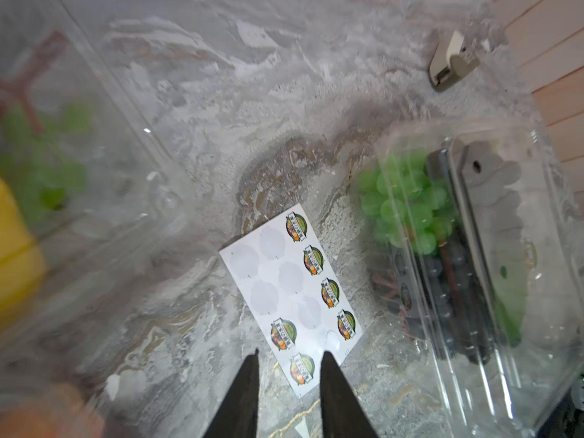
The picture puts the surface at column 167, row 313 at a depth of 6.0 inches.
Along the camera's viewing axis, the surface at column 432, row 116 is 11.1 inches out.
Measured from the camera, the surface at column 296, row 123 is 8.2 inches away.
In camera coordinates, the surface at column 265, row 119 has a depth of 7.7 inches.
